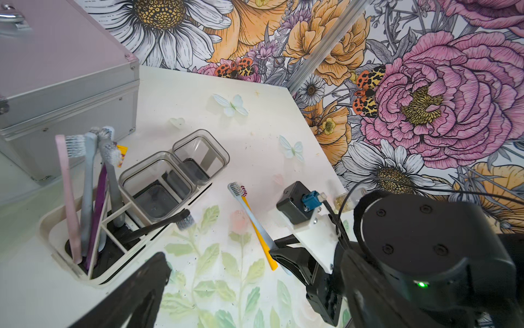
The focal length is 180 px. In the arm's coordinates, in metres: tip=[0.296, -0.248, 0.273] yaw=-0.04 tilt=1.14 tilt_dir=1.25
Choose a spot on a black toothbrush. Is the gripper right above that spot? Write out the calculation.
Black toothbrush: pixel (153, 226)
Spot straight below the gripper: (170, 282)
Error right in the image ≈ -0.048 m
Error up in the image ≈ 0.048 m
Image right, in the arm's axes = (cos(yaw), sin(yaw)) = (cos(-0.04), sin(-0.04)) = (0.999, -0.040)
Image up, in the arm's axes = (-sin(yaw), cos(yaw)) = (0.040, 0.999)
Move = error right × image right + error up × image up = -0.048 × (0.999, -0.040) + 0.048 × (0.040, 0.999) = (-0.046, 0.050) m
Goal = tip + move = (0.296, -0.248) + (-0.046, 0.050) = (0.250, -0.198) m
Length of the move = √((-0.046)² + 0.050²) = 0.068 m
Lined up (within 0.02 m)? 0.068 ≥ 0.02, so no
